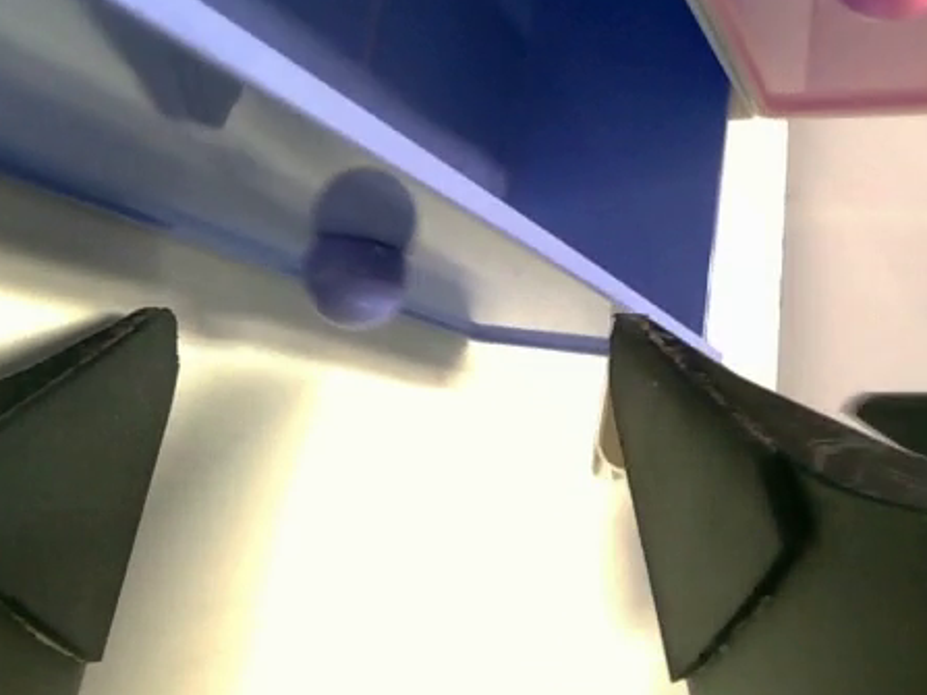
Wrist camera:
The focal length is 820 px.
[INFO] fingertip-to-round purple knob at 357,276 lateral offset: left: 0.5 cm
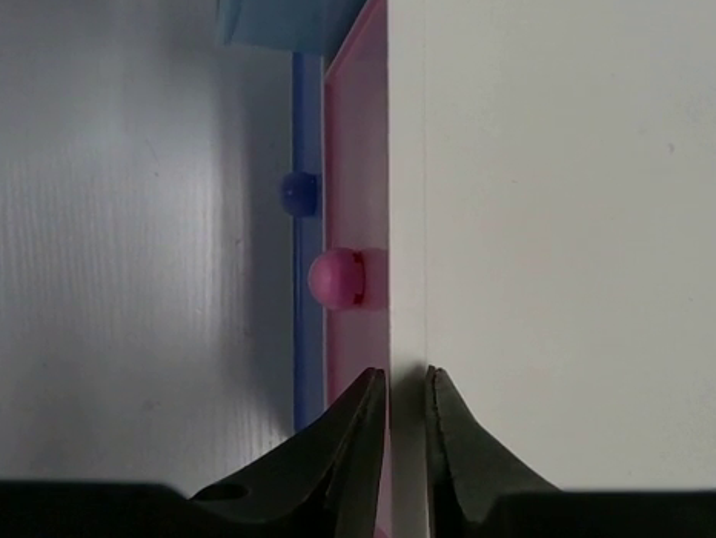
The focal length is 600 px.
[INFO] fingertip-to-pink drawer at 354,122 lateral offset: left: 1.6 cm
